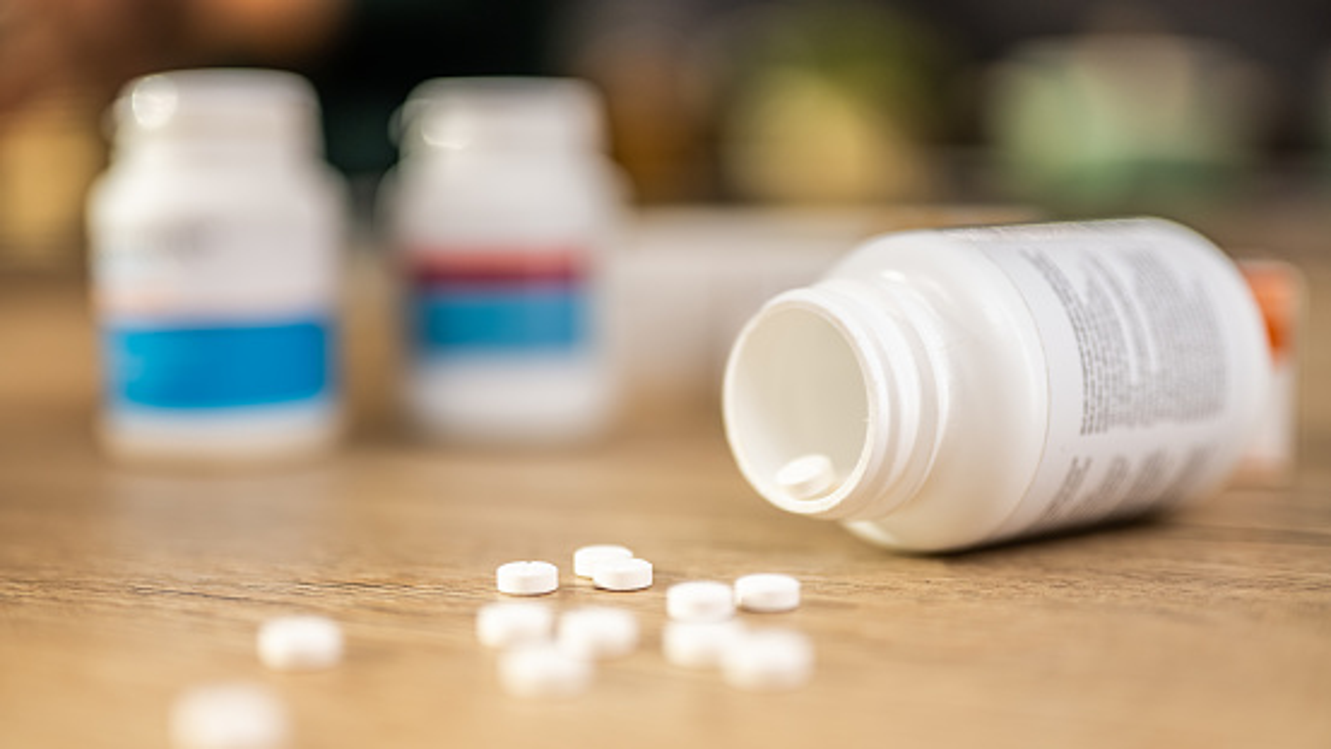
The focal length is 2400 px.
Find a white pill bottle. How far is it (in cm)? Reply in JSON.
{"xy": [1000, 384], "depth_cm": 38.6}
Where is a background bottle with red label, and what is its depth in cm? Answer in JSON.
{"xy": [506, 261], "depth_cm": 51.2}
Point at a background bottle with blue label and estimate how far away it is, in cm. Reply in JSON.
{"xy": [215, 268], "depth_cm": 48.3}
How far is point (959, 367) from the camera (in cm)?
38.9
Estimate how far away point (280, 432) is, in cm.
50.0
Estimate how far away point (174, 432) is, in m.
0.49
